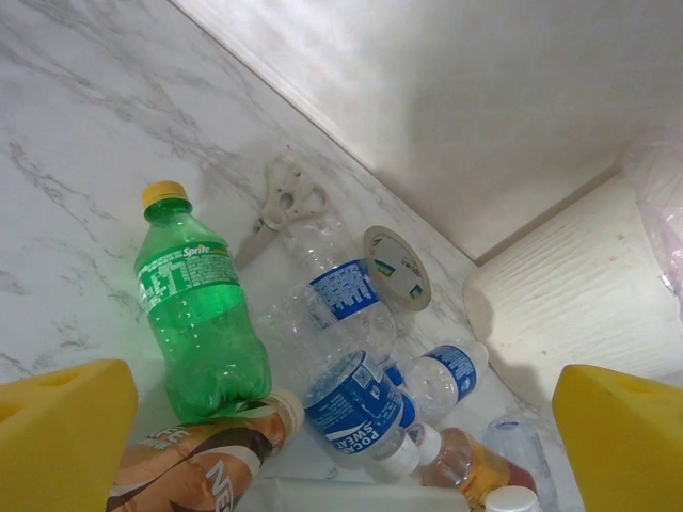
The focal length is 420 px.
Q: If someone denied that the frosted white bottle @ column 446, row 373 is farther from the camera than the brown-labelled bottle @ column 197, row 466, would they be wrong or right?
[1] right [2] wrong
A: [2]
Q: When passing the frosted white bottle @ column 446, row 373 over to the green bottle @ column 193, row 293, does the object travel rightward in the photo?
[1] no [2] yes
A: [1]
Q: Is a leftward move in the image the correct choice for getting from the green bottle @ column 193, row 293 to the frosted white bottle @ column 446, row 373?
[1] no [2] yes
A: [1]
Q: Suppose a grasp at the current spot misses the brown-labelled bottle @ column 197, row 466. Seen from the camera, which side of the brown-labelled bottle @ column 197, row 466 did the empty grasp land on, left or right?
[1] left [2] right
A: [2]
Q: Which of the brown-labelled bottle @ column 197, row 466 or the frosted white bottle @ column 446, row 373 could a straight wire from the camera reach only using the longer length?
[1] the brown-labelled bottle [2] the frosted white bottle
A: [2]
